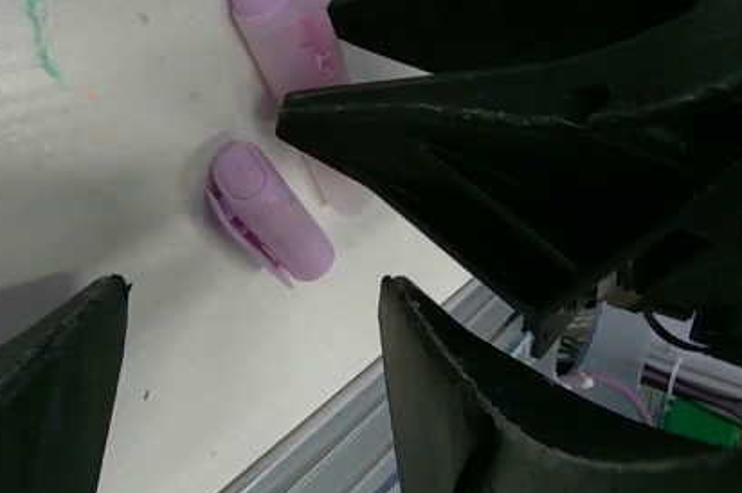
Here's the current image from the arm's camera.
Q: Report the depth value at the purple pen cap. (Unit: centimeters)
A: 16.9
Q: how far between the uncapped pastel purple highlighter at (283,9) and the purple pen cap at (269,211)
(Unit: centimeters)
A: 4.9
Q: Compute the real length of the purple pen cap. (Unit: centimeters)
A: 4.3
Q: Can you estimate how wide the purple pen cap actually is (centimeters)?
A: 1.9
